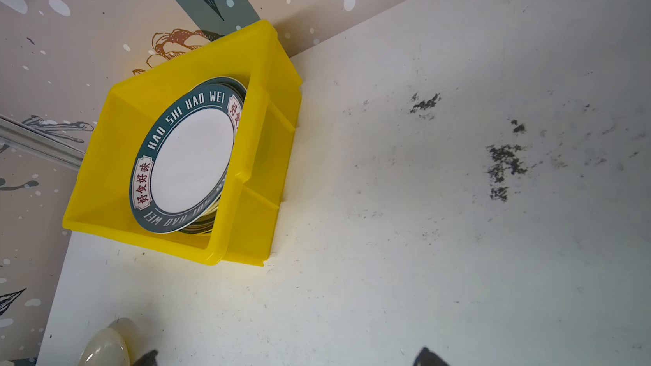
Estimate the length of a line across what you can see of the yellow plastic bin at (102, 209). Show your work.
True size: about 24.1 cm
Edge pixels: (162, 251), (216, 40)
Apparent size = sqrt((216 - 162)^2 + (251 - 40)^2) = 218 px
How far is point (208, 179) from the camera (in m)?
0.299
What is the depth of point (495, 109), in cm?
23.1
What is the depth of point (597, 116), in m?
0.195
